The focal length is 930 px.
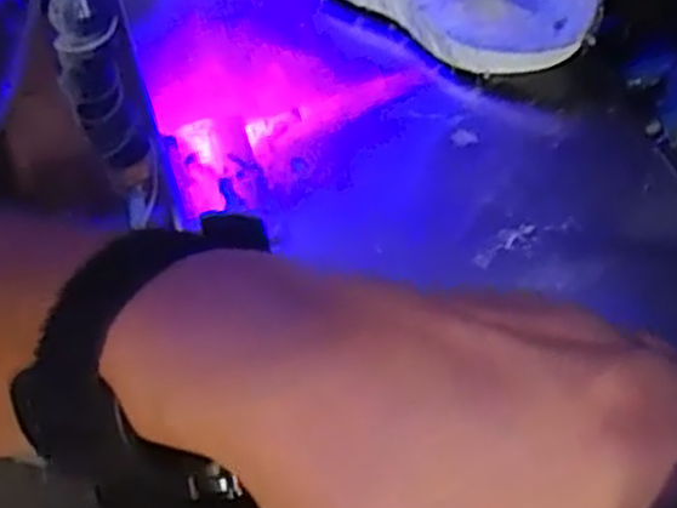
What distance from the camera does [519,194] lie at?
18.14 inches

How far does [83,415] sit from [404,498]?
82mm

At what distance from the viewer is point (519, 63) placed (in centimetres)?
47.8

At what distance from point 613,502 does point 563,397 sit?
0.023 metres

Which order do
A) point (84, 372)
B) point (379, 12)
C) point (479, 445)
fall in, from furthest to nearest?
point (379, 12)
point (84, 372)
point (479, 445)

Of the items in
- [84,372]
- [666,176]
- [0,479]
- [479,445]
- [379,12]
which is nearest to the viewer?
[479,445]

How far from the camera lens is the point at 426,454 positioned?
0.183 meters

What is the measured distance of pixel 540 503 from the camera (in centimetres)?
18.4

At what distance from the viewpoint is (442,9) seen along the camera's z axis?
51.7cm

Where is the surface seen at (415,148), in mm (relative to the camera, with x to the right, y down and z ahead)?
(41, -56, 487)

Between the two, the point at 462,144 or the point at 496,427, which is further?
the point at 462,144

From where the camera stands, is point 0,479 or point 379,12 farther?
point 0,479

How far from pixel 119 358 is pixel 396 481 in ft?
0.222

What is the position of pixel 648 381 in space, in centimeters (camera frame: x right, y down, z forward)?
(6.8, 2.8, 20.4)

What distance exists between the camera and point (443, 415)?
0.187 metres

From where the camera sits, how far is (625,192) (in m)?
0.457

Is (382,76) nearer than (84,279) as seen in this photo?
No

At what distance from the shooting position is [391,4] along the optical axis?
51.8 cm

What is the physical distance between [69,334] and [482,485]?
0.327ft

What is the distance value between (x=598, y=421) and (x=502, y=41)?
341 millimetres

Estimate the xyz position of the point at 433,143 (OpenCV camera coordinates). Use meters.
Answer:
(0.050, -0.058, 0.482)

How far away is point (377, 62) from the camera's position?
21.13 inches

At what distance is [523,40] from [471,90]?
39 millimetres
